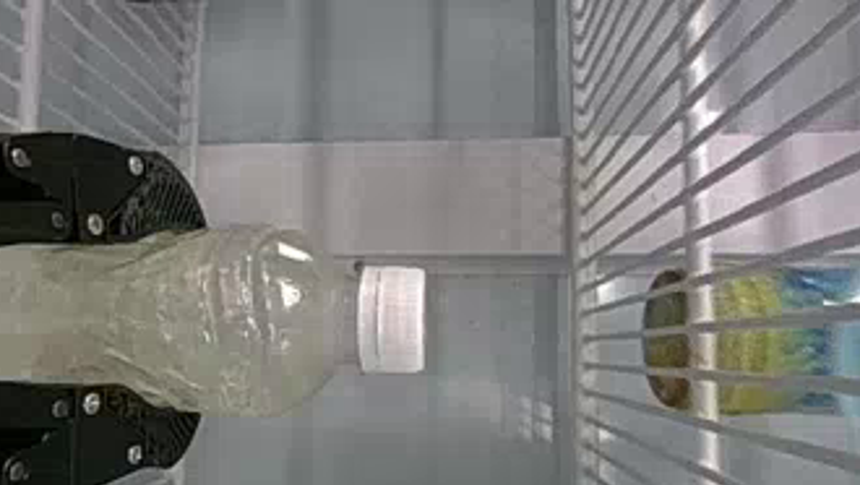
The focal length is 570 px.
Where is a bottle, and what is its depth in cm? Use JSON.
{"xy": [215, 319], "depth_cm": 13.7}
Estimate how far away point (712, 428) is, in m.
0.196
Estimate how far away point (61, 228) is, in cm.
12.6
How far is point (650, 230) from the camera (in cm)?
38.3
